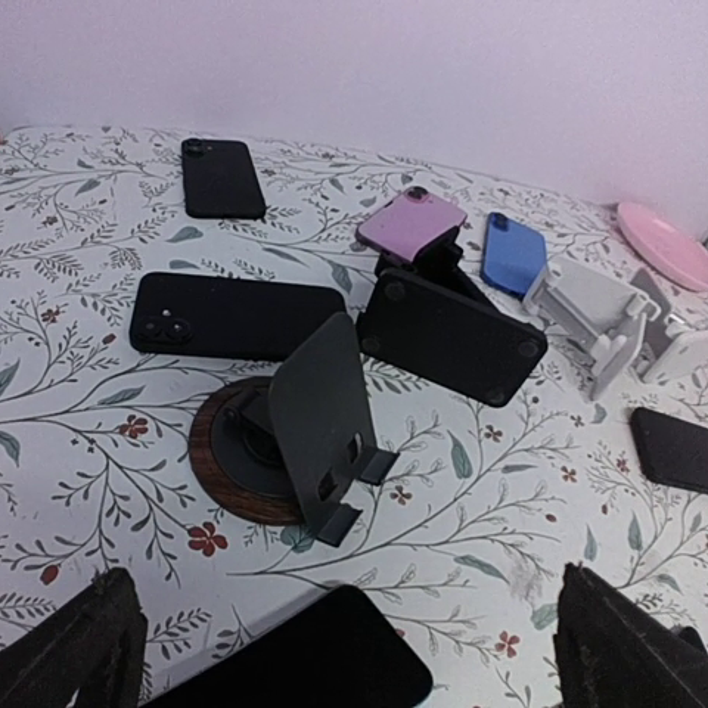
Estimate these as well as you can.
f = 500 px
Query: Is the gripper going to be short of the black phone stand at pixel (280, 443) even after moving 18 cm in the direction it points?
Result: No.
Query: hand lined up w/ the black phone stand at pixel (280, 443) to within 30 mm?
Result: No.
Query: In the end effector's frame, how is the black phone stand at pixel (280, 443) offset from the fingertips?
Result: 2.8 cm left, 3.6 cm down and 10.4 cm forward.
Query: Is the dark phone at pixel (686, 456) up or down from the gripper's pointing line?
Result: Down.
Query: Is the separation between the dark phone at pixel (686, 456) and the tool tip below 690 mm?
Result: Yes.
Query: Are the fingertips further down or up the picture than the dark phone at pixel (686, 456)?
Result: Down.
